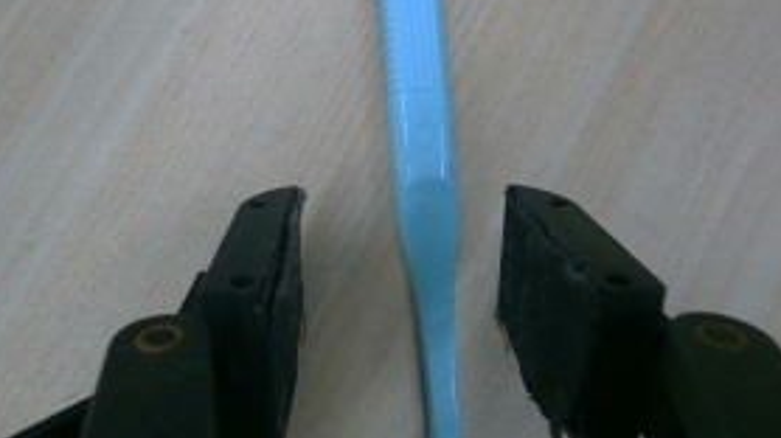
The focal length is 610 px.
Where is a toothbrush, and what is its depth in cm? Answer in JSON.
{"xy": [425, 211], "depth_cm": 12.0}
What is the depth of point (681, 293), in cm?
12.7
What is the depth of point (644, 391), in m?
0.07
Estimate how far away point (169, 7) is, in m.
0.12
